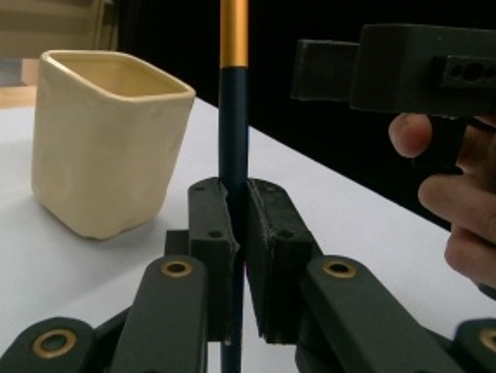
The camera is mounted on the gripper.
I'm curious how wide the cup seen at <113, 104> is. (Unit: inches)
3.9 inches

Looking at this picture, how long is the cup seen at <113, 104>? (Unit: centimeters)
14.1 centimeters

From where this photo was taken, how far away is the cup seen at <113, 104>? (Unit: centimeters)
21.2 centimeters

